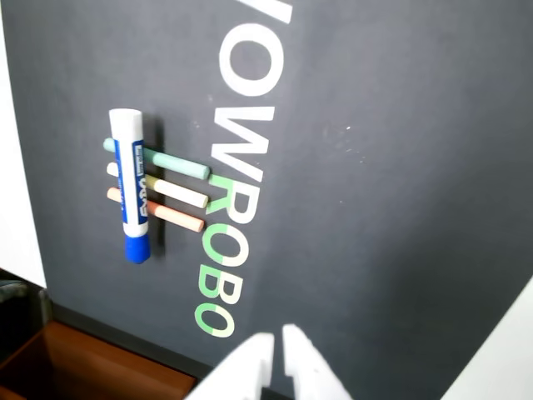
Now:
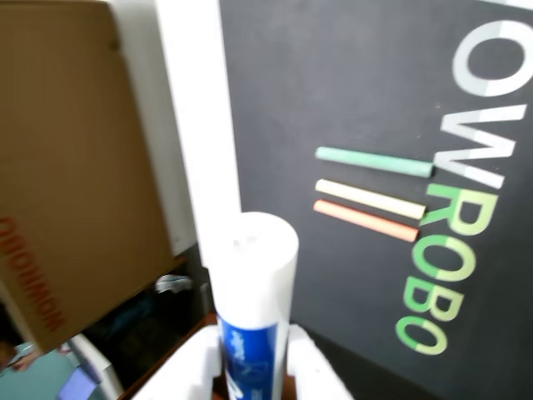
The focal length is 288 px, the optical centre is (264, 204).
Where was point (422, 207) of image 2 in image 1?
[206, 197]
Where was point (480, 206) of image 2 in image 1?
[248, 197]
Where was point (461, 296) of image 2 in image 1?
[241, 279]
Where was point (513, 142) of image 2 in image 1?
[267, 141]
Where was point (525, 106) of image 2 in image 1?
[273, 108]
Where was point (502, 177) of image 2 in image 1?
[262, 172]
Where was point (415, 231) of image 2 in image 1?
[200, 221]
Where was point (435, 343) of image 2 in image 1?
[226, 326]
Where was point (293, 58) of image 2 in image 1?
[73, 22]
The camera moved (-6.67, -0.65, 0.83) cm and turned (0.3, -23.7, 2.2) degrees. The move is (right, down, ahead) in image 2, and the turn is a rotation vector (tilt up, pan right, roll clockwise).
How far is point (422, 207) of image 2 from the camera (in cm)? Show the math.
Same point in image 1: (206, 197)
Lens distortion: small
Without the rotation = (206, 197) rotated by (-0.3, 23.7, -2.2) degrees = (327, 198)
Disparity in x = 327 - 422 = -95 px
Pixels from centre = 327 - 264 = 63 px
Depth = (focal length * move right - pixels from centre * move ahead) / disparity = (288 * (-6.67) - 63 * 0.83) / (-95) = (-1920.96 - 52.29) / (-95) = -1973.25 / (-95) = 20.8 cm
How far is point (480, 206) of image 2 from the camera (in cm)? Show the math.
Same point in image 1: (248, 197)
Lens distortion: small
Without the rotation = (248, 197) rotated by (-0.3, 23.7, -2.2) degrees = (372, 196)
Disparity in x = 372 - 480 = -108 px
Pixels from centre = 372 - 264 = 108 px
Depth = (focal length * move right - pixels from centre * move ahead) / disparity = (288 * (-6.67) - 108 * 0.83) / (-108) = (-1920.96 - 89.64) / (-108) = -2010.6 / (-108) = 18.6 cm
